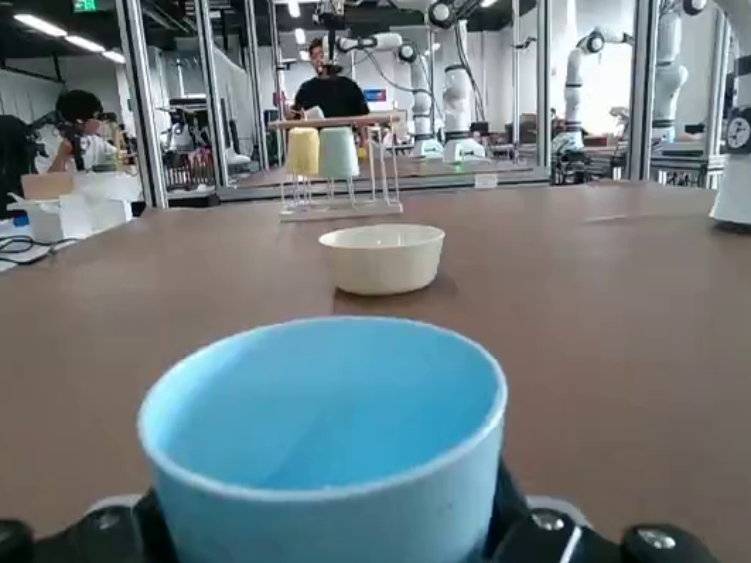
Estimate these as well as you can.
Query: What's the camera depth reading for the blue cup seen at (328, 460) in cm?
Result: 16 cm
